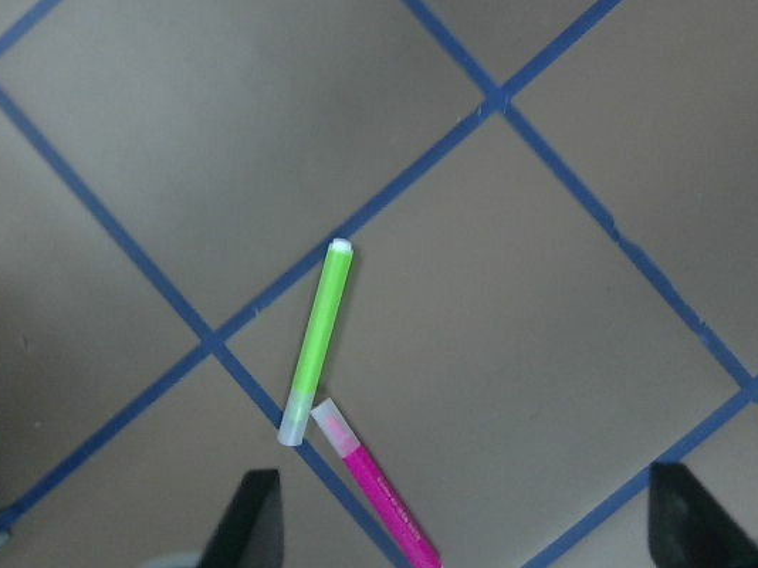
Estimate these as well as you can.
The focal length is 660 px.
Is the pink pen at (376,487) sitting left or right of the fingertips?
Left.
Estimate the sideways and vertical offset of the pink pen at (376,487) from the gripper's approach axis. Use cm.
3.5 cm to the left / 11.8 cm down.
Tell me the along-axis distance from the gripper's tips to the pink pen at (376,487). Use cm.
Approximately 24.1 cm.
